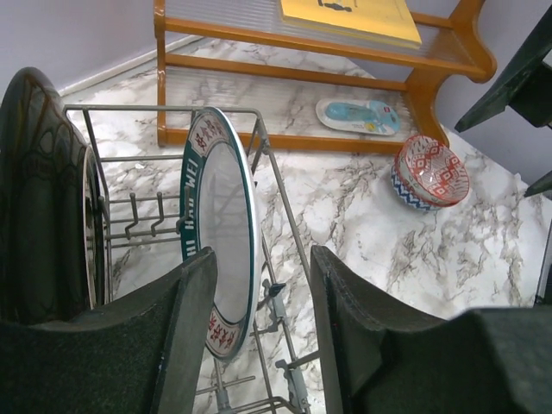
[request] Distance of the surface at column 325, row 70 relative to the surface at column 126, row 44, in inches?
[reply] 15 inches
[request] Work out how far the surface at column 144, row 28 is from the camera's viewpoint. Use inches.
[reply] 21 inches
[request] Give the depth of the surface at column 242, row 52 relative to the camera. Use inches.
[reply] 25 inches
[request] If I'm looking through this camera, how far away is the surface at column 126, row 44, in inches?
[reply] 21 inches
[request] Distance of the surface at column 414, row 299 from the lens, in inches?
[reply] 18 inches
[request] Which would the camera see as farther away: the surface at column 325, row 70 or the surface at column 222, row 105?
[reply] The surface at column 325, row 70
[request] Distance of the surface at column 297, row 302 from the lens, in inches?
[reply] 16 inches
